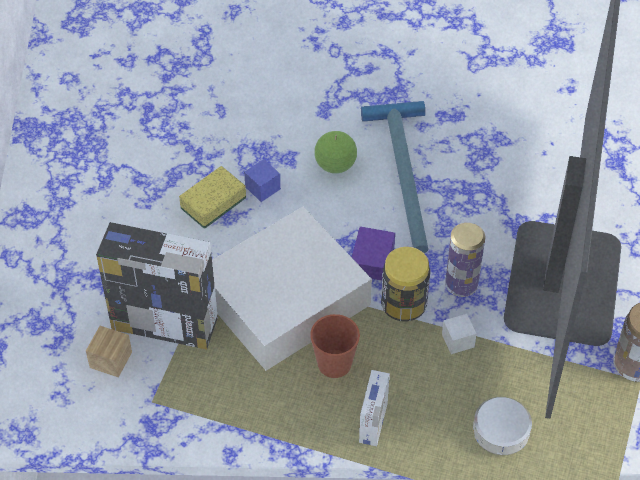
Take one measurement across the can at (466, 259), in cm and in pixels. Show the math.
Actual size: about 5.2 cm
Edge pixels: (448, 257), (481, 261)
Apparent size = sqrt((481 - 448)^2 + (261 - 257)^2) = 33 px
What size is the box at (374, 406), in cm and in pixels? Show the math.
Actual size: about 11.4 cm
Edge pixels: (365, 443), (383, 372)
Apparent size = sqrt((383 - 365)^2 + (443 - 372)^2) = 73 px
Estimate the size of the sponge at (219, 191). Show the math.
Actual size: about 9.9 cm
Edge pixels: (189, 214), (236, 179)
Apparent size = sqrt((236 - 189)^2 + (214 - 179)^2) = 59 px
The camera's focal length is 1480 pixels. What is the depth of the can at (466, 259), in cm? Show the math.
Depth = focal length * actual size / apparent size = 1480 * 5.2 / 33 = 233.2 cm
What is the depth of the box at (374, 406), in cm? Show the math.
Depth = focal length * actual size / apparent size = 1480 * 11.4 / 73 = 231.1 cm
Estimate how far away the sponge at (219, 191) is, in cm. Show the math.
Depth = focal length * actual size / apparent size = 1480 * 9.9 / 59 = 248.3 cm
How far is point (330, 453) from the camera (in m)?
2.195
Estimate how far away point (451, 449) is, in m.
2.199
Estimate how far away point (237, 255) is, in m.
2.322
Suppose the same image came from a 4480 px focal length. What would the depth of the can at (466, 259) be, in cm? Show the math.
Depth = focal length * actual size / apparent size = 4480 * 5.2 / 33 = 705.9 cm
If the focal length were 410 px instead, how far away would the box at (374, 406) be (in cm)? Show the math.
Depth = focal length * actual size / apparent size = 410 * 11.4 / 73 = 64.0 cm
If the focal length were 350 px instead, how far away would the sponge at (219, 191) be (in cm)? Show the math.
Depth = focal length * actual size / apparent size = 350 * 9.9 / 59 = 58.7 cm
